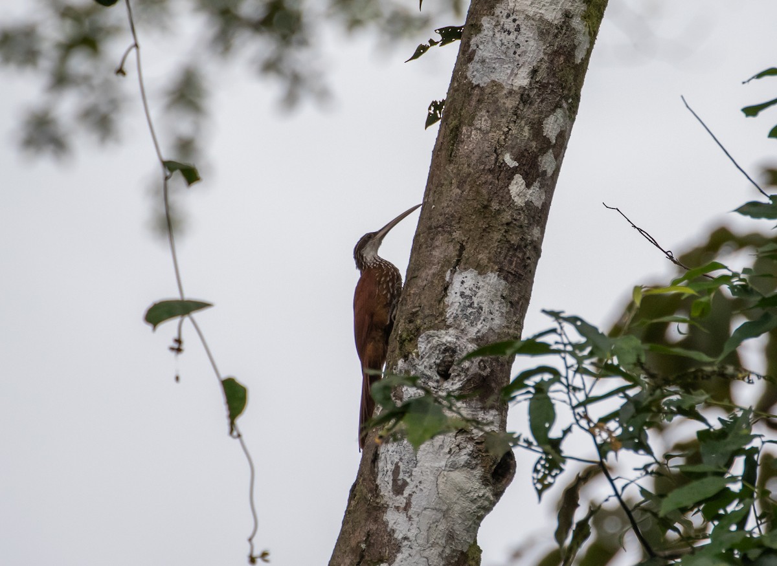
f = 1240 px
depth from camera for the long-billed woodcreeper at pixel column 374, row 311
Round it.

1.47 m

